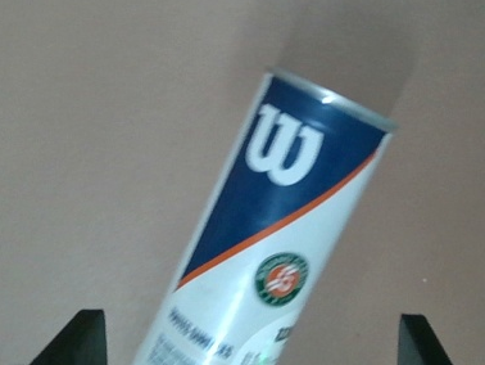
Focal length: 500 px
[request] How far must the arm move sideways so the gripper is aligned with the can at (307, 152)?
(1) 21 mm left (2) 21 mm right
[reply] 2
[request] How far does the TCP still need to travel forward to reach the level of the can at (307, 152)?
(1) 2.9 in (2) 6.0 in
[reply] 1
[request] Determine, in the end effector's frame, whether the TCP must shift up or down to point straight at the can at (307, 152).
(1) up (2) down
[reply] 1
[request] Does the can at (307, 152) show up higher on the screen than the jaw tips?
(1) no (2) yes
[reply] 2
